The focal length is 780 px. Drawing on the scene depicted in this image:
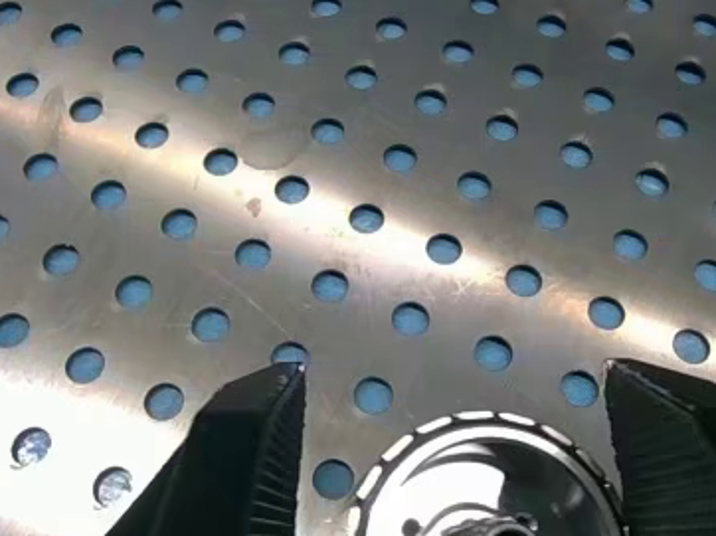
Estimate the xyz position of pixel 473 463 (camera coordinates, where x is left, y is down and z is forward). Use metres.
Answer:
(-0.016, 0.028, 0.111)

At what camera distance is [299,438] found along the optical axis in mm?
106

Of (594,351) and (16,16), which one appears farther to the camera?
(16,16)

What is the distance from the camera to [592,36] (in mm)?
179

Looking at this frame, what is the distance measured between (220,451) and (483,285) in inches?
3.24

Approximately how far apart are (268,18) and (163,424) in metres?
0.096

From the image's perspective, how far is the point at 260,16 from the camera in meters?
0.180

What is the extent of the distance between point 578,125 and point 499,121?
0.054 feet

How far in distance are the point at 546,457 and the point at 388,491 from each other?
2.2 cm

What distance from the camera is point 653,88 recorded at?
0.172 metres

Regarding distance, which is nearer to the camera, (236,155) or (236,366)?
(236,366)

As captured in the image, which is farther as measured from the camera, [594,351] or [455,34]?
[455,34]

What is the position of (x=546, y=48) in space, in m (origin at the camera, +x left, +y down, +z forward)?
(-0.042, -0.049, 0.177)

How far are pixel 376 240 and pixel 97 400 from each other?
0.059 meters

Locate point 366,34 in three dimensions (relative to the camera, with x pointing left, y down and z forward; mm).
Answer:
(-2, -52, 177)

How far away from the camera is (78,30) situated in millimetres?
179

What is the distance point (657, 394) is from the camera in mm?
91

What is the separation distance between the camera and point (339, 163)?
0.527 feet

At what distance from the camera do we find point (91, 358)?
0.459 feet

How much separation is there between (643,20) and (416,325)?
95mm

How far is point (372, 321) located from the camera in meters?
0.144
